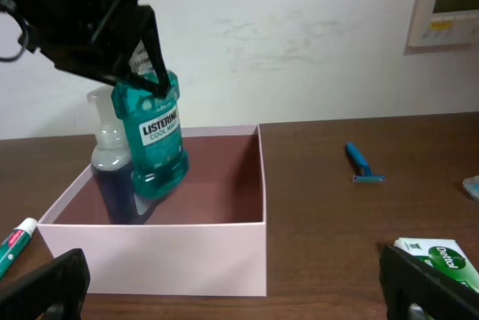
Operator: Hey, the gripper's getting a bit close to the white label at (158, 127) — which way should it scoot sideways to line up?
1. right
2. left
Robot: 2. left
Operator: Is the gripper situated to the left of the bottle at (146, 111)?
1. No
2. Yes
Robot: 1. No
